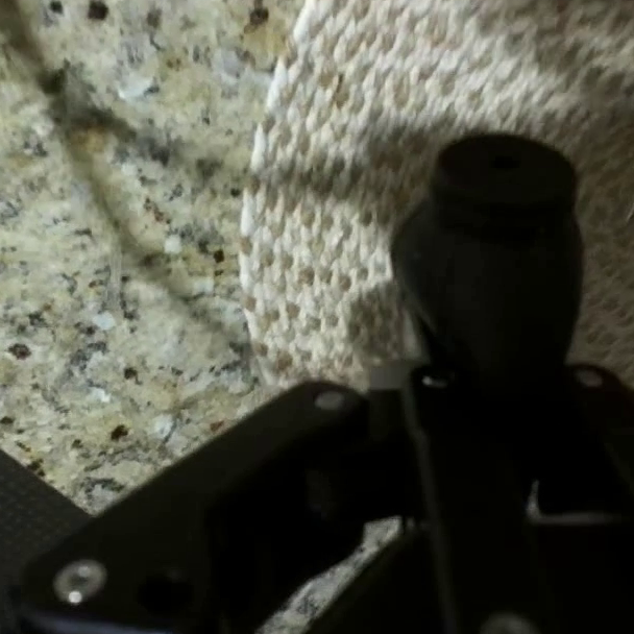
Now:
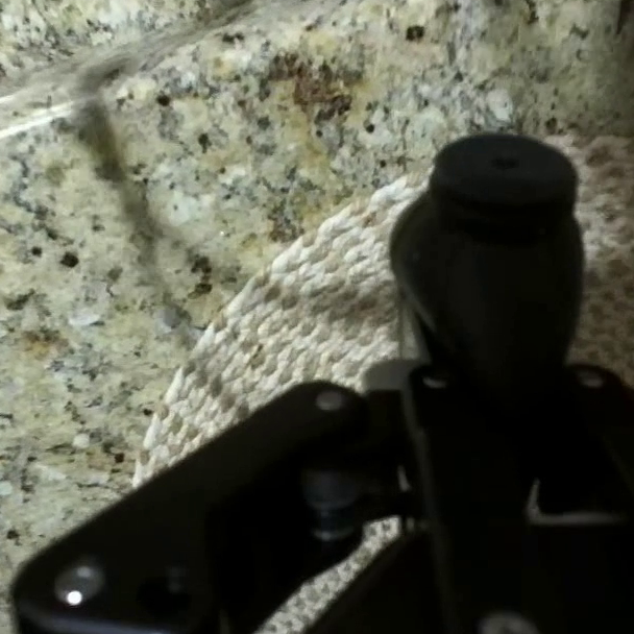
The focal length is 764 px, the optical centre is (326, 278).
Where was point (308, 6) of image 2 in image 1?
out of view
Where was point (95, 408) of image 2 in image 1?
[177, 200]
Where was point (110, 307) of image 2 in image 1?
[160, 64]
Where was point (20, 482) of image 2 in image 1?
[120, 309]
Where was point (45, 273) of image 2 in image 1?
[74, 35]
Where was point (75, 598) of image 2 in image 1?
on the gripper
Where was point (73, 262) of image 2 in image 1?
[102, 12]
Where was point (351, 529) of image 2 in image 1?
on the gripper
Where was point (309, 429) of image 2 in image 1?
on the gripper
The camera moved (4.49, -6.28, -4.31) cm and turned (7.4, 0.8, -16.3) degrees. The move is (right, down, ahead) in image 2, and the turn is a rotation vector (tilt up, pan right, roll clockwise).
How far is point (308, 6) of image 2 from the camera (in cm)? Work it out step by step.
Match in image 1: out of view, so can't triangulate
Depth by eye ≈ 28.3 cm
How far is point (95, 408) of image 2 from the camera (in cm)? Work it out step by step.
Match in image 1: (177, 200)
Lens distortion: small
With the camera's turn undone = (177, 200) rotated by (-7.4, -0.8, 16.3) degrees = (181, 258)
Disparity in y = 258 - 408 = -150 px
Pixels from centre = 258 - 278 = -20 px
Depth = (focal length · move down - pixels from centre · move ahead) / disparity = (764 · (-6.28) - (-20) · (-4.31)) / (-150) = (-4797.92 - 86.2) / (-150) = -4884.12 / (-150) = 32.6 cm
